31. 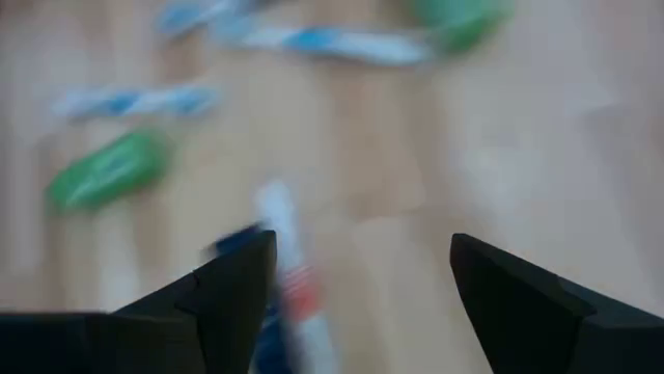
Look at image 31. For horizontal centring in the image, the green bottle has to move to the right.
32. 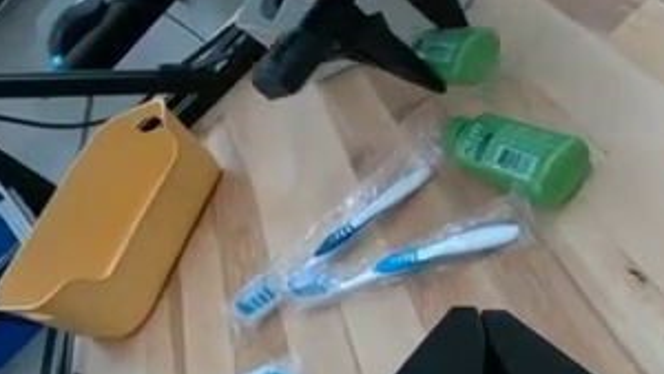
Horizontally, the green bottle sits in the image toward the right.
